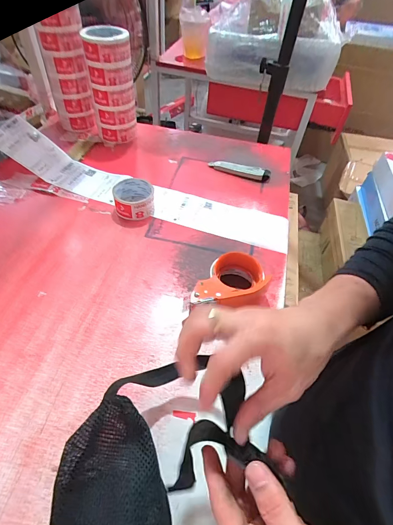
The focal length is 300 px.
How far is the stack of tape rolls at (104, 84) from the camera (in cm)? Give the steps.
Opposite edges: (104, 25), (115, 144)
Real size parallel to the image plane ≈ 29.6 cm
Size in the image = sqrt((115 - 104)^2 + (144 - 25)^2) = 120 px
Distance = focal length * real size / size in the image = 300 * 29.6 / 120 = 74.0 cm
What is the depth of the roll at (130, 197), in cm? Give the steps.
Opposite edges: (133, 178), (133, 221)
Real size parallel to the image plane ≈ 9.2 cm
Size in the image = 221 - 178 = 43 px
Distance = focal length * real size / size in the image = 300 * 9.2 / 43 = 64.2 cm
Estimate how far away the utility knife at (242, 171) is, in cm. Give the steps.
Opposite edges: (208, 164), (270, 177)
Real size parallel to the image plane ≈ 16.0 cm
Size in the image = sqrt((270 - 208)^2 + (177 - 164)^2) = 63 px
Distance = focal length * real size / size in the image = 300 * 16.0 / 63 = 76.2 cm
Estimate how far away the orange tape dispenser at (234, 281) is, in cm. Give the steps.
Opposite edges: (196, 282), (269, 282)
Real size parallel to the image plane ≈ 12.4 cm
Size in the image = 269 - 196 = 73 px
Distance = focal length * real size / size in the image = 300 * 12.4 / 73 = 51.0 cm
